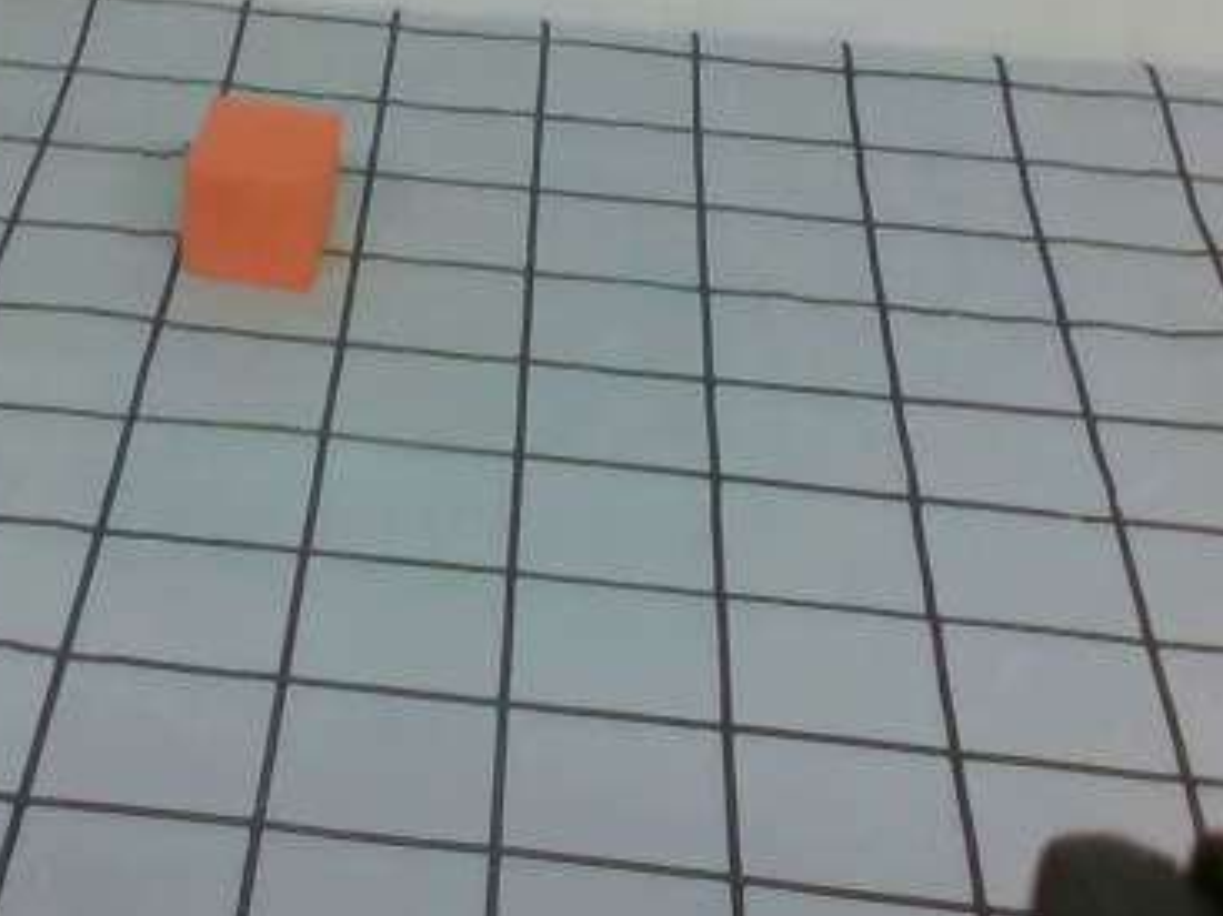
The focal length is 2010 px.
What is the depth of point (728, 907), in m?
0.410
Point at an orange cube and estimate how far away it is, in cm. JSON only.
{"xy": [261, 168], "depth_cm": 53.8}
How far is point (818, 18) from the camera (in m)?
0.669
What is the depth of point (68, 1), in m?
0.661
